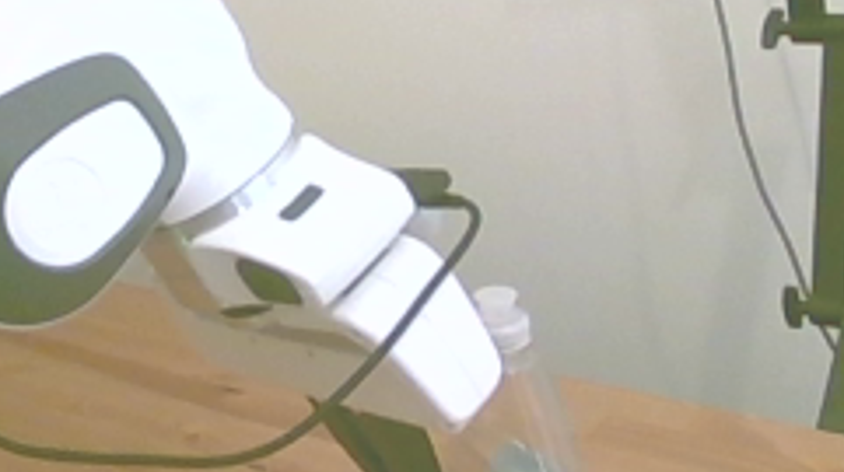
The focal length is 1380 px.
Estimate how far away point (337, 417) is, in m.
0.65
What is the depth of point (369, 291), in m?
0.54
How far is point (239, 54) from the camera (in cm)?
56.1
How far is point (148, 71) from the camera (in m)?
0.53
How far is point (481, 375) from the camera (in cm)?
55.7
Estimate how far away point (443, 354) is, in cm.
54.7
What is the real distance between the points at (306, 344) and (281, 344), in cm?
2.2
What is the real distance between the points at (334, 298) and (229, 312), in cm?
8.6
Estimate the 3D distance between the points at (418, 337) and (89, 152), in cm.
15.0
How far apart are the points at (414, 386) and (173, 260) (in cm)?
11.2
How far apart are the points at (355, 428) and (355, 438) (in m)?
0.01
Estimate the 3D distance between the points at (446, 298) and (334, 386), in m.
0.09
